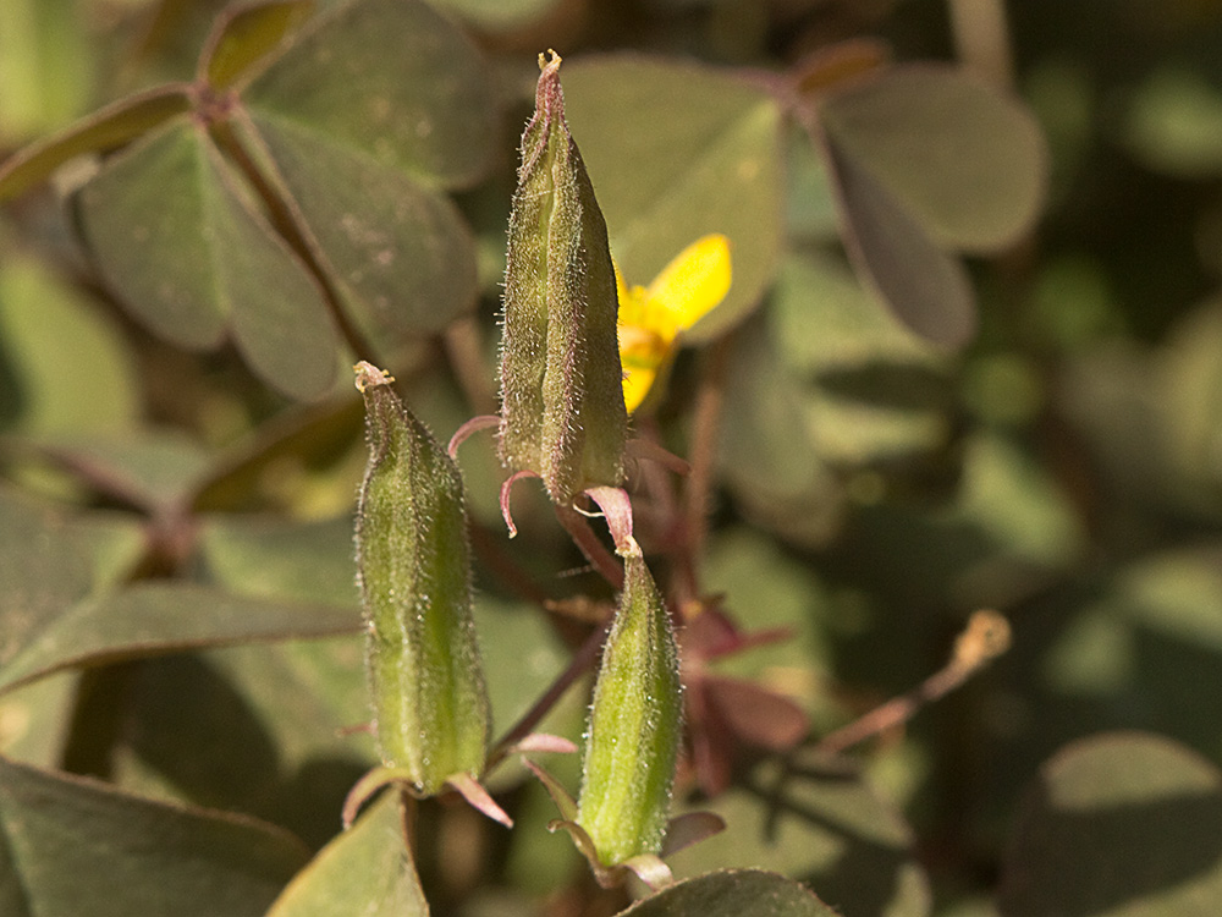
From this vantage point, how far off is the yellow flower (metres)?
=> 0.066 m.
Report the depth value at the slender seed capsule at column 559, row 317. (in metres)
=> 0.054 m.
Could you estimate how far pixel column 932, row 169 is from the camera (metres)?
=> 0.078 m.
